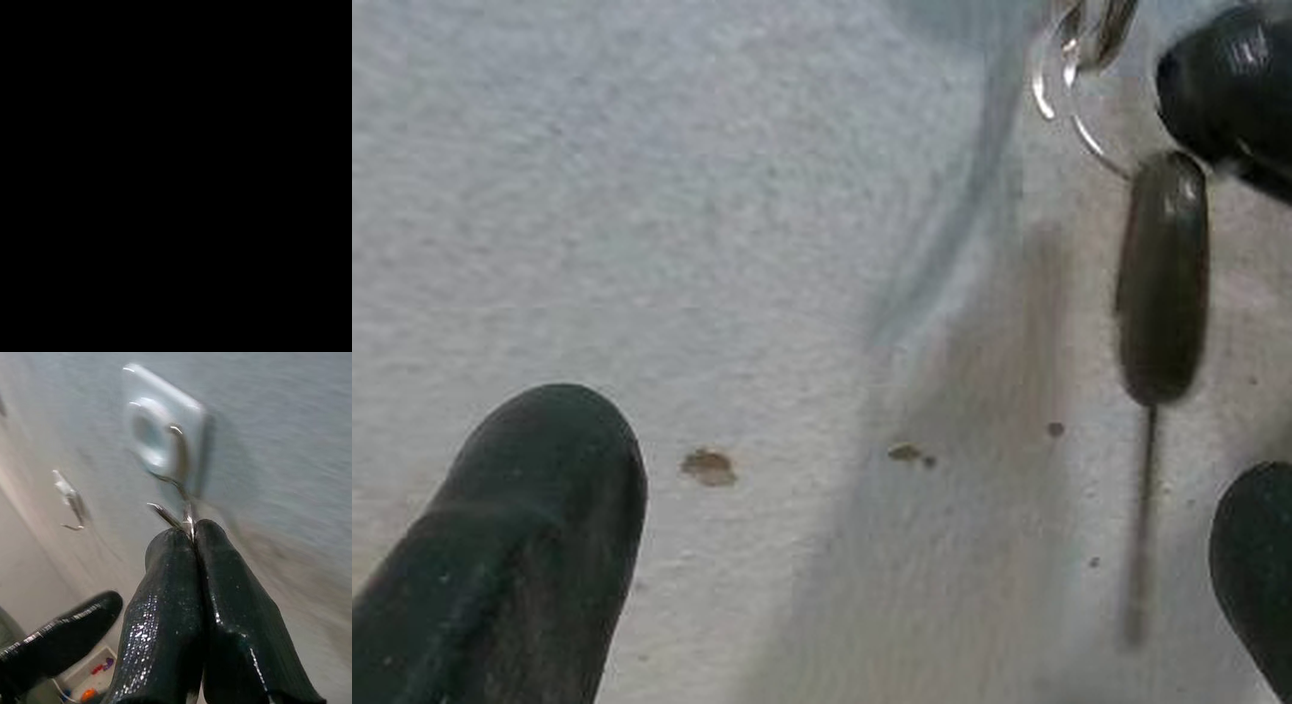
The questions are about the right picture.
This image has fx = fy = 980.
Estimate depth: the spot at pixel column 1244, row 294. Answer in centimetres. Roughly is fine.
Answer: 17 centimetres
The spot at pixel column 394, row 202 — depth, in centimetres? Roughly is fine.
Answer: 14 centimetres
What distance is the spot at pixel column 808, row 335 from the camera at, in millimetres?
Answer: 160 millimetres
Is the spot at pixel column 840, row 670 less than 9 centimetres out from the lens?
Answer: no
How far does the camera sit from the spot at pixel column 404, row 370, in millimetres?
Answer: 148 millimetres
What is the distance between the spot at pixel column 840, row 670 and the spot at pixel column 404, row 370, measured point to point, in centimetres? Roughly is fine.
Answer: 10 centimetres
